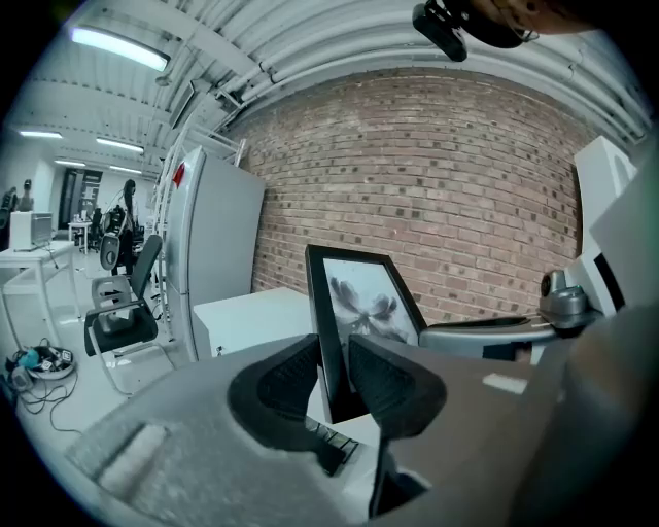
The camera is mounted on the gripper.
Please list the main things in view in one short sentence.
The photo shows a framed flower picture, gripper fingers, a brick wall, a tall pale cabinet or refrigerator, a chair, tables, ceiling lights and cables on the floor.
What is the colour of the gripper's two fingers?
Black or very dark grey
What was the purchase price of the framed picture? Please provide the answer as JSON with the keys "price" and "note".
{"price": null, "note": "The price of the framed picture cannot be determined from the photo."}
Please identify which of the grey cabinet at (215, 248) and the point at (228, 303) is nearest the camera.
the point at (228, 303)
